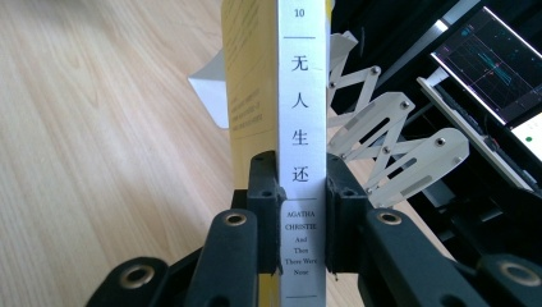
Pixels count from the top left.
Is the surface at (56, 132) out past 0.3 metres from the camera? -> no
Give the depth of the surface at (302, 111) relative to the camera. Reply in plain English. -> It's 0.082 metres away.
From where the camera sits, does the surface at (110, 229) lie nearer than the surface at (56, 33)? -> yes
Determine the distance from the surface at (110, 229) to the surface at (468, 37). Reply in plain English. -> Somewhere around 2.126 metres.
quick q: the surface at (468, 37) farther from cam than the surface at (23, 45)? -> yes
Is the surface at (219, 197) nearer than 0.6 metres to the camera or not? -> yes
